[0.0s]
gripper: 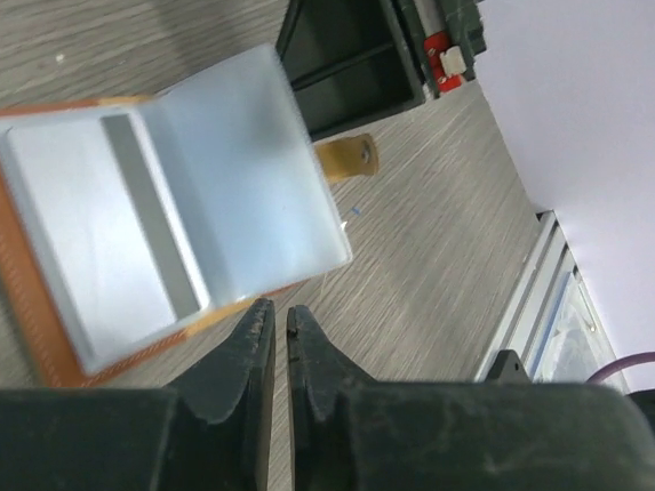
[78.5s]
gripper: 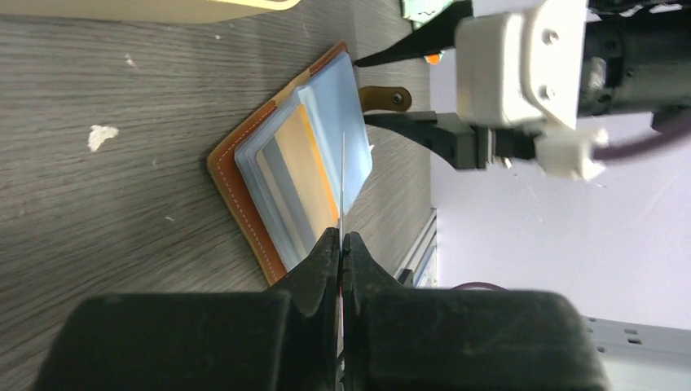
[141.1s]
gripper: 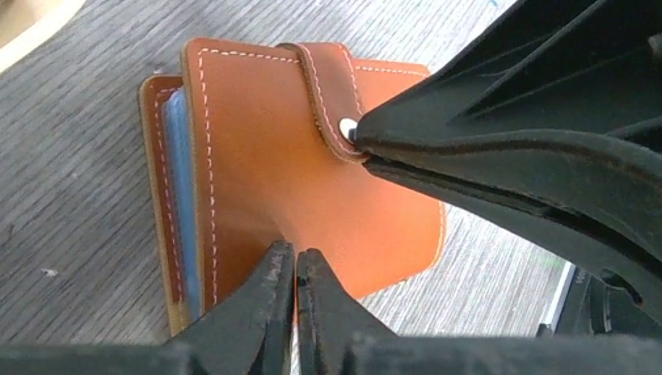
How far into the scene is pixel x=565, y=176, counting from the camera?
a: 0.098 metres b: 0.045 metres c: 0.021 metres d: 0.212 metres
a
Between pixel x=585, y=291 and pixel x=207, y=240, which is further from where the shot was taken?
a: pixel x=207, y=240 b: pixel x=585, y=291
b
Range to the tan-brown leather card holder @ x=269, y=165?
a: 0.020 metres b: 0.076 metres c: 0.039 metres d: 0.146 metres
d
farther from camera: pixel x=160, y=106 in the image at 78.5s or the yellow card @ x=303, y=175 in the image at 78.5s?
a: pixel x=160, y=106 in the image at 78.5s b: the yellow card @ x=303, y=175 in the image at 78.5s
b
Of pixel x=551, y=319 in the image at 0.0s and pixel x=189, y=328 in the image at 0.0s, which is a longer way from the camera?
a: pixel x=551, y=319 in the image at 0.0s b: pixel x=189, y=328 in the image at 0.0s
a
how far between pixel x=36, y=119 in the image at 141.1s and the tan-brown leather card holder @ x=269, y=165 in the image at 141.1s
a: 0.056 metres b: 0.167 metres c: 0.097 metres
a
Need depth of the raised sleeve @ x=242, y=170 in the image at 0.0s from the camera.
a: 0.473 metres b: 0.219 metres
b
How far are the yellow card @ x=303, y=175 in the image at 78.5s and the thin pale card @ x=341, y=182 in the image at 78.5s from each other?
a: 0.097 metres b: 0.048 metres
b
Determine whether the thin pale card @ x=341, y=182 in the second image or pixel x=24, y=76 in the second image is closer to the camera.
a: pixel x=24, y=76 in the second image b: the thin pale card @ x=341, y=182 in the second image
a
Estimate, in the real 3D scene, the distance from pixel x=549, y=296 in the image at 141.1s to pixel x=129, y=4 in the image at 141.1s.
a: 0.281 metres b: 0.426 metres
a
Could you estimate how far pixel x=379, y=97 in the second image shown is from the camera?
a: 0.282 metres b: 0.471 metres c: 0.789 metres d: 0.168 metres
a
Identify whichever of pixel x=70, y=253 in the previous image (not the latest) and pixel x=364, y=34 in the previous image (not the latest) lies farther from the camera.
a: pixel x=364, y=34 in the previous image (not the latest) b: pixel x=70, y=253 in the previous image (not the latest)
a
